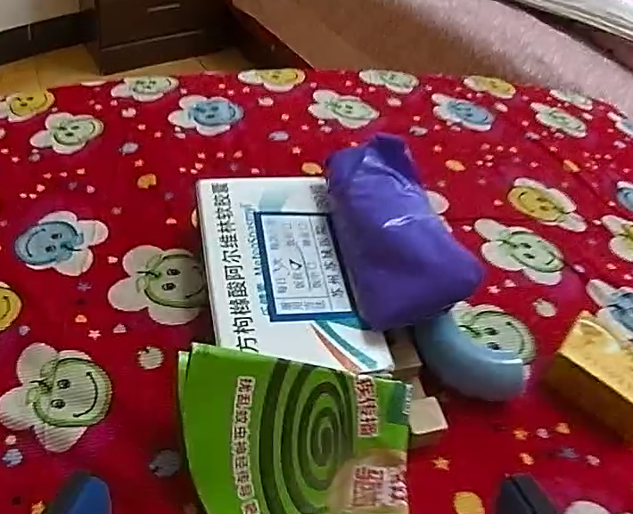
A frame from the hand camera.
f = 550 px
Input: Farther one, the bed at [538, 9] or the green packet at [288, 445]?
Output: the bed
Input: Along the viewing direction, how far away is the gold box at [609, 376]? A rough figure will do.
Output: 16cm
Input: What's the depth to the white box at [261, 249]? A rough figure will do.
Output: 18cm
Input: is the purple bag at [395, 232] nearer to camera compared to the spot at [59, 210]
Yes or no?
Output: yes
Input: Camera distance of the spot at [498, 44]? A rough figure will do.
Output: 80cm
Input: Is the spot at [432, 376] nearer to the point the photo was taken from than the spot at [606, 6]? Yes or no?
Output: yes
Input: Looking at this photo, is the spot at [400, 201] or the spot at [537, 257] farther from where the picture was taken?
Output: the spot at [537, 257]
